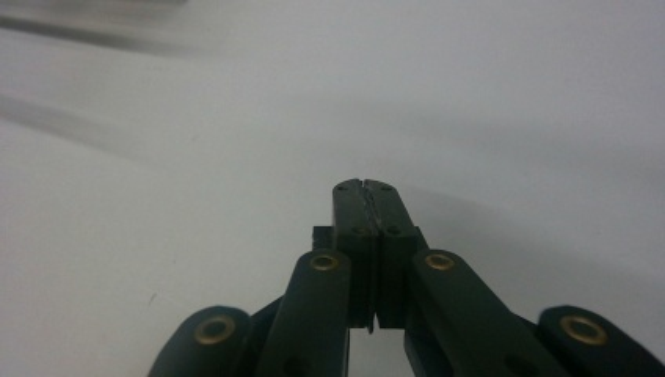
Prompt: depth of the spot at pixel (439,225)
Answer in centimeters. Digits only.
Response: 13.6

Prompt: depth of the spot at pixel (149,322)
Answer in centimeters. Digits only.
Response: 15.4

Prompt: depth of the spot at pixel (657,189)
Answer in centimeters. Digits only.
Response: 12.1

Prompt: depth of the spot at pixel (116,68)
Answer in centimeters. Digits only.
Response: 22.8

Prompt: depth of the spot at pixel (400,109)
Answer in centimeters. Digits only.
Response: 15.9

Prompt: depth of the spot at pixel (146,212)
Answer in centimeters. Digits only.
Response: 17.8

